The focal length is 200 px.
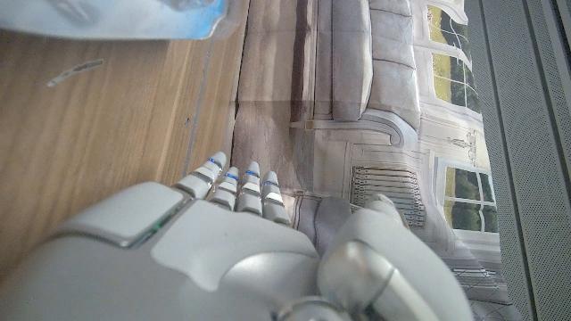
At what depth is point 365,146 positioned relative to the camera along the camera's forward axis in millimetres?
538

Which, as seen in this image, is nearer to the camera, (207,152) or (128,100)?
(128,100)

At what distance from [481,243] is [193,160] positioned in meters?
0.796

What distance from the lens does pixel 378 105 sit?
1.818 feet

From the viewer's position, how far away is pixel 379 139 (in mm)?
536

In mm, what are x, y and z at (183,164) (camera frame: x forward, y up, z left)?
(287, 4, 152)

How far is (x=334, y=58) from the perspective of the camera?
1.950 ft

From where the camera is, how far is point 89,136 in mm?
121

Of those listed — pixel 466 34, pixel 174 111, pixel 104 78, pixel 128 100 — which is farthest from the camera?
pixel 466 34

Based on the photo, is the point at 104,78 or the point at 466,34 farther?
the point at 466,34

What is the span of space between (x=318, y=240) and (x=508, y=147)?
1.389 metres

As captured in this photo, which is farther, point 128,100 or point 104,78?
point 128,100

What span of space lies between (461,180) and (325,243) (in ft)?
1.492

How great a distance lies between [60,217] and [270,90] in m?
0.543

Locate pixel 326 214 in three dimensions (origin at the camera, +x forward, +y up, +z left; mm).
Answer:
(564, -124, -109)

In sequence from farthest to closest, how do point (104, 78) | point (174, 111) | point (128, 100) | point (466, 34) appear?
point (466, 34) → point (174, 111) → point (128, 100) → point (104, 78)

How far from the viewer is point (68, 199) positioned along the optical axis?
0.112 m

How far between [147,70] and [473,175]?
0.824m

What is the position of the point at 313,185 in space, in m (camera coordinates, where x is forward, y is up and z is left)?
(0.573, -0.047, -0.074)

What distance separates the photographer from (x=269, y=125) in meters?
0.590

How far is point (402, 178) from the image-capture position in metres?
0.519

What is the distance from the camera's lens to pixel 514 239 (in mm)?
1088

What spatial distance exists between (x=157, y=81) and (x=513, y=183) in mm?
1701
